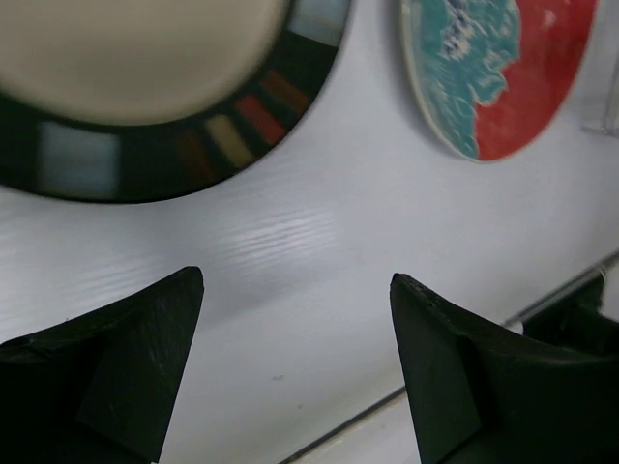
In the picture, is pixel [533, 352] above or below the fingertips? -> below
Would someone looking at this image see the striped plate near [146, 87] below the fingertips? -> no
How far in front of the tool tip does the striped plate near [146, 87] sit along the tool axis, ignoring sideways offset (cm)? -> 7.3
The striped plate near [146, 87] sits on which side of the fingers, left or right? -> left
